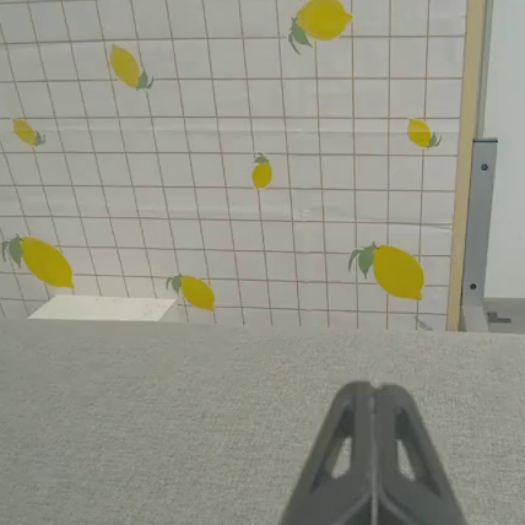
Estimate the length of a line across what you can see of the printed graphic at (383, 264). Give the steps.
Actual size ≈ 10.8 cm
Edge pixels: (359, 249), (421, 287)
Size in pixels = √((421 − 359)² + (287 − 249)²) = 73 px
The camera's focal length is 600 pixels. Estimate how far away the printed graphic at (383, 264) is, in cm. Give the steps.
Depth = focal length × actual size / size in pixels = 600 × 10.8 / 73 = 88.8 cm
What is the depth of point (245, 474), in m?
0.301
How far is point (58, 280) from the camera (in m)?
0.977
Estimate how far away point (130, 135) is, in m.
0.842
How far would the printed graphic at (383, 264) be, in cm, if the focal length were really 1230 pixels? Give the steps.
Depth = focal length × actual size / size in pixels = 1230 × 10.8 / 73 = 182.0 cm
